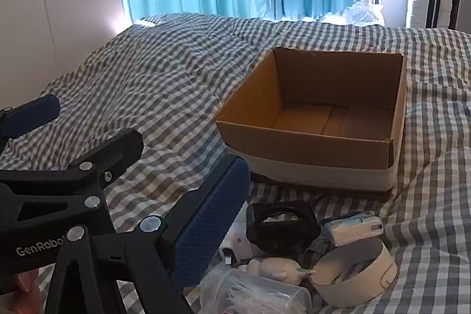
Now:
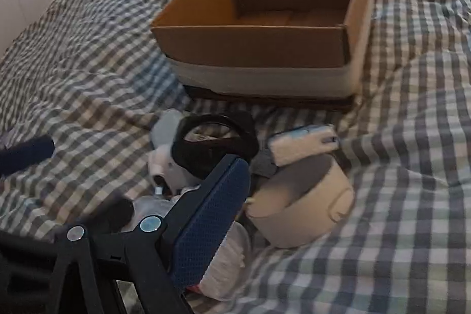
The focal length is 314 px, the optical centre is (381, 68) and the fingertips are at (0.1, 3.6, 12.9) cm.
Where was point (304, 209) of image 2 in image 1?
[361, 280]
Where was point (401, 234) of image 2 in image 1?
[436, 295]
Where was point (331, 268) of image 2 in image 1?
out of view
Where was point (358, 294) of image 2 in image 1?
out of view
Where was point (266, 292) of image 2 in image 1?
out of view
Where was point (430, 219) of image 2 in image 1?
[456, 285]
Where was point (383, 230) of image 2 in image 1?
[423, 293]
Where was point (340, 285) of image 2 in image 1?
out of view
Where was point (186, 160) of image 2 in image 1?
[258, 238]
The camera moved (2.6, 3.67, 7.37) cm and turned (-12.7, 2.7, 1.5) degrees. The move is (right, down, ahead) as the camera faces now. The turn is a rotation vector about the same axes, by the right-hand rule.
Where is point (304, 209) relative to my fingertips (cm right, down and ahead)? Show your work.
Same point in image 1: (361, 280)
Lens distortion: too large to triangulate
Depth ≈ 18.1 cm
Right of the camera ≈ -4.9 cm
Down from the camera ≈ 9.0 cm
Offset = (right, down, depth) − fingertips = (-4.9, 9.0, 18.1) − (0.1, 3.6, 12.9) = (-5.0, 5.4, 5.2) cm
Between the fingers? no
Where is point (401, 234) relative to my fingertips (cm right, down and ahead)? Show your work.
Same point in image 1: (436, 295)
Lens distortion: too large to triangulate
Depth ≈ 15.8 cm
Right of the camera ≈ 1.1 cm
Down from the camera ≈ 9.3 cm
Offset = (right, down, depth) − fingertips = (1.1, 9.3, 15.8) − (0.1, 3.6, 12.9) = (1.0, 5.7, 2.9) cm
Between the fingers? no
